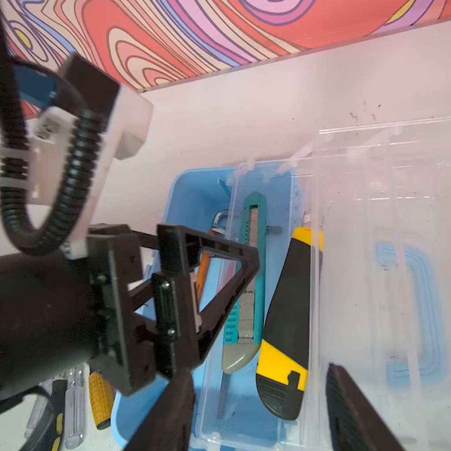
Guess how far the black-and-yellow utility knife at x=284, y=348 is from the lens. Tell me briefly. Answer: The depth is 22.7 centimeters.
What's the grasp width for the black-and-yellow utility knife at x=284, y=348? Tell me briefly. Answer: Something like 3.6 centimeters.
